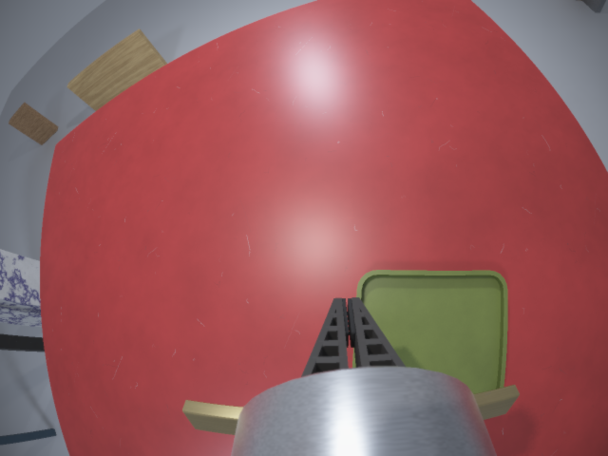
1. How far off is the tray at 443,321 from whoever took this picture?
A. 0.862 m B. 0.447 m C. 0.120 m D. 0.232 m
D
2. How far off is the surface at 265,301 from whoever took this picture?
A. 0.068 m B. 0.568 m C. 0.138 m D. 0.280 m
D
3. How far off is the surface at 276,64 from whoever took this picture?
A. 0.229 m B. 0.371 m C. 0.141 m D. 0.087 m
B
